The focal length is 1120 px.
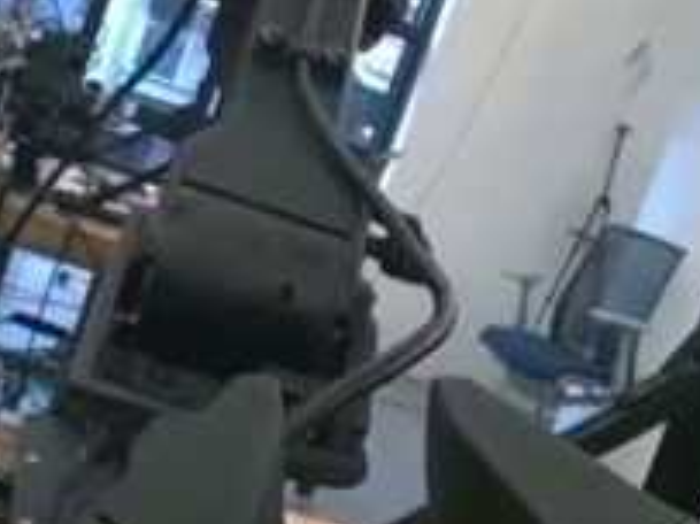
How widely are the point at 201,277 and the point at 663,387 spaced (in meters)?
0.518

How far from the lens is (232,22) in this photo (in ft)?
1.329

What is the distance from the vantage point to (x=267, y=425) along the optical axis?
0.094 meters

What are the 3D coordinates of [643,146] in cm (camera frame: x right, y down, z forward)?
(117.2, -46.8, 461.6)

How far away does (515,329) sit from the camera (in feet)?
15.267

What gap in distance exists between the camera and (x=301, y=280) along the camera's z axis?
329 millimetres

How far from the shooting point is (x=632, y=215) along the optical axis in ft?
15.333

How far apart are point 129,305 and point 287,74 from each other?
113mm

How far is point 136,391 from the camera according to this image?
0.305 m

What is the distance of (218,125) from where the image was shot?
359mm

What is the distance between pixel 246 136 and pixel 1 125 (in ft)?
7.294

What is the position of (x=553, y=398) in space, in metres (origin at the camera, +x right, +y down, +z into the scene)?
(0.765, 0.518, 4.356)

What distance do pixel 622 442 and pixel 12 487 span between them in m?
0.402

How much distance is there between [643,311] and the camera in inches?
175.20

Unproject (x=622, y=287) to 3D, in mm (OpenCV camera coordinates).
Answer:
(1050, 99, 4462)

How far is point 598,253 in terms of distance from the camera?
453.0 centimetres
